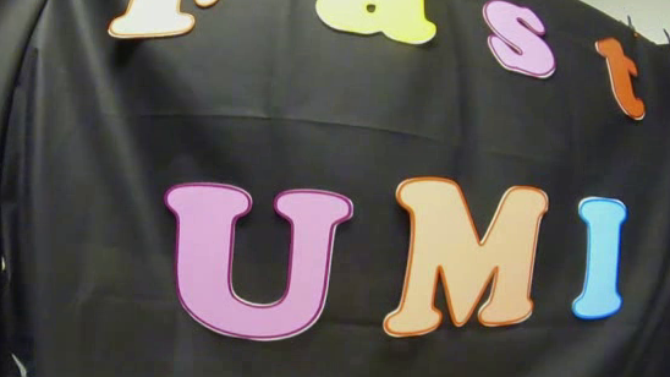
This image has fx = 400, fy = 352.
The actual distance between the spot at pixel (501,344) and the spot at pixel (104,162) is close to 80.1 centimeters.
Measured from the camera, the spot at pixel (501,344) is 64.7 centimeters away.
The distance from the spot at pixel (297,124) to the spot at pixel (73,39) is 44.1 centimeters.
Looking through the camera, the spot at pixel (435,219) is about 61.8 centimeters away.
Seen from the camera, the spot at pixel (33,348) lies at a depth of 42.3 centimeters.
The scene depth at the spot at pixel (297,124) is 61.0 centimeters.
